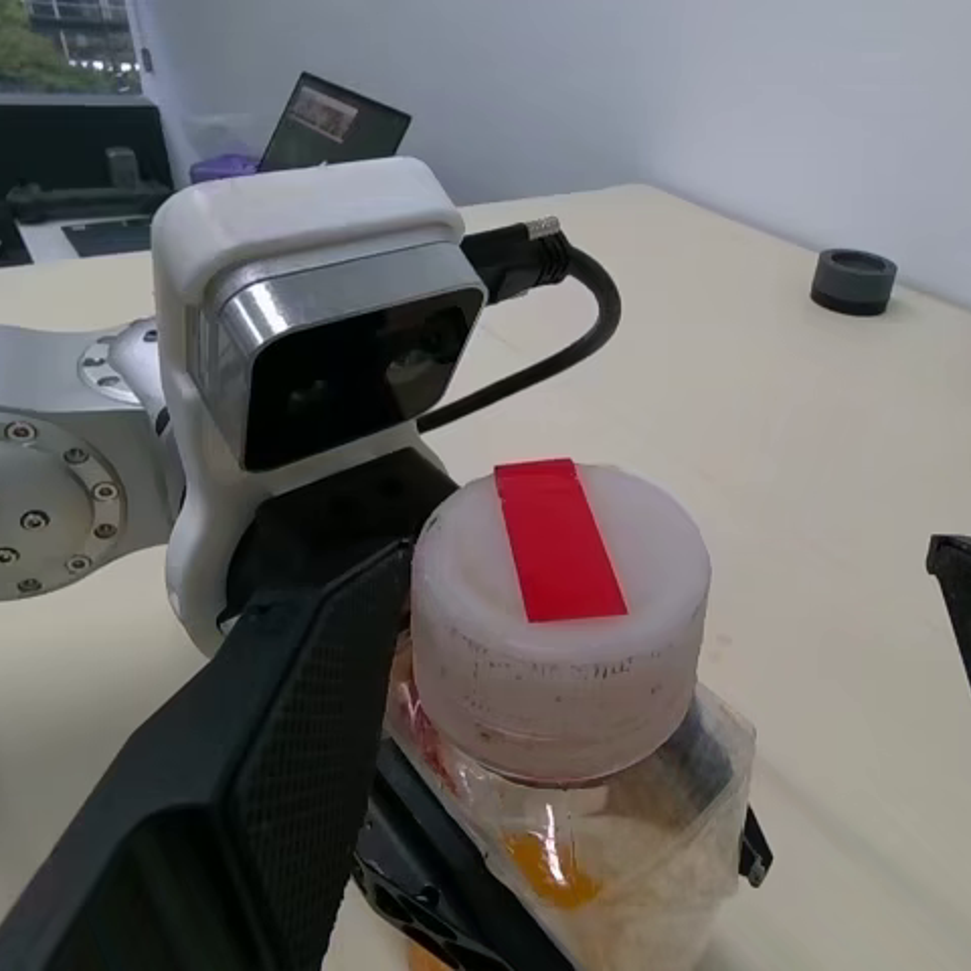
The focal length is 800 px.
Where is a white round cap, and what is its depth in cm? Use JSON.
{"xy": [553, 692], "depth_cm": 9.3}
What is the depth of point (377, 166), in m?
0.13
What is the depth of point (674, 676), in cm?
10.0
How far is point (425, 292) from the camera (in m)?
0.13
